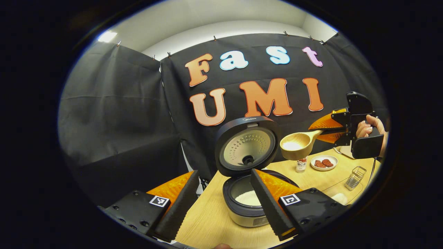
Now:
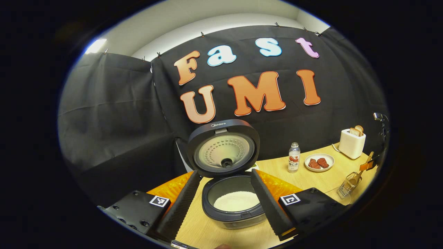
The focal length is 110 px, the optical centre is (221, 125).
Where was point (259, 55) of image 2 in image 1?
[269, 63]
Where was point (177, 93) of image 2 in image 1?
[186, 94]
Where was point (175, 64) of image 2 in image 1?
[186, 65]
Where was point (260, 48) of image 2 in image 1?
[270, 56]
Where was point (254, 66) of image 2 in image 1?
[265, 73]
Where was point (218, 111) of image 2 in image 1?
[228, 115]
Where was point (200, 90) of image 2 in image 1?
[211, 93]
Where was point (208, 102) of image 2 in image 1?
[219, 104]
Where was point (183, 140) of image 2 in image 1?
[188, 142]
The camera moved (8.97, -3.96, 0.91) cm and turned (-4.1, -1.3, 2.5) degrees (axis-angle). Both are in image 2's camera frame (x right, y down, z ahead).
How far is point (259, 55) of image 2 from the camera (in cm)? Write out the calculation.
In image 1: (269, 63)
Lens distortion: too large to triangulate
Depth ~ 60.2 cm
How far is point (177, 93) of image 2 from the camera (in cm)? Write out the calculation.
In image 1: (186, 94)
Lens distortion: too large to triangulate
Depth ~ 90.0 cm
